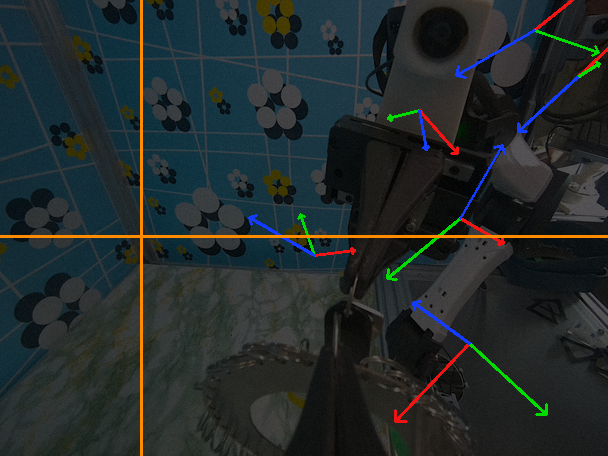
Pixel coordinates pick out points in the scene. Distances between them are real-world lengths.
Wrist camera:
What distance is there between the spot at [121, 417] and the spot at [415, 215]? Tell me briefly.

Around 581 millimeters, point to point.

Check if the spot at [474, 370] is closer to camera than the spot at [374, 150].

Nope

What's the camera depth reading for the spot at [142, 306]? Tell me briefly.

Somewhere near 647 millimeters.

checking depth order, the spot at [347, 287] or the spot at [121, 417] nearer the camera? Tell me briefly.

It looks like the spot at [347, 287] is nearer.

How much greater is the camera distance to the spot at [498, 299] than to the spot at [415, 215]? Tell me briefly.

482 millimeters behind.

